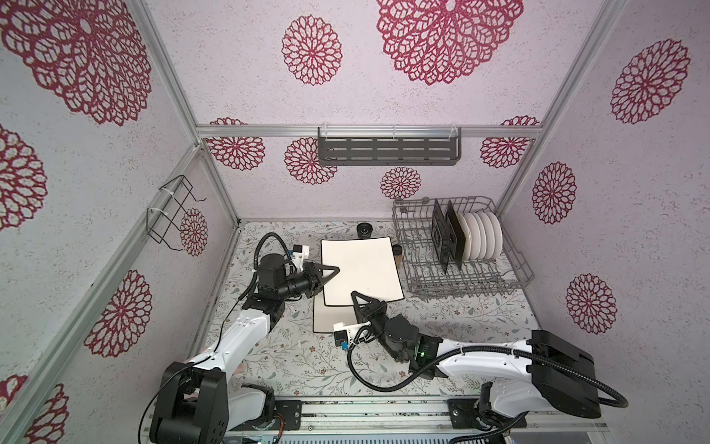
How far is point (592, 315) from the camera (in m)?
0.78
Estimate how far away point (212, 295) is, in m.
1.04
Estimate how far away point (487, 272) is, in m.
1.06
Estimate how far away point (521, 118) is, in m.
0.94
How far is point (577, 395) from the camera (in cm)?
41.8
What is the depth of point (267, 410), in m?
0.66
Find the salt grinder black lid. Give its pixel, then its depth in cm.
(362, 227), 104.4 cm
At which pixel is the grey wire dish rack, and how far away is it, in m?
(460, 247), 0.950 m
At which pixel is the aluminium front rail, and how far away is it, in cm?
(290, 415), 74.8 cm
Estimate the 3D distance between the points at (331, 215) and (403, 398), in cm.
78.5
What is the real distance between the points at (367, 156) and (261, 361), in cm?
75.2
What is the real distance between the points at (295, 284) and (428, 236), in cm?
67.3
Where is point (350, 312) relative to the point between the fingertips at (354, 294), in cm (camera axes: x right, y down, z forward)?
-0.9, 4.3, -3.0
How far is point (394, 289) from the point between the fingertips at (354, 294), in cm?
11.0
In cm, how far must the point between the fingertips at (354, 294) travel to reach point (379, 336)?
14.3
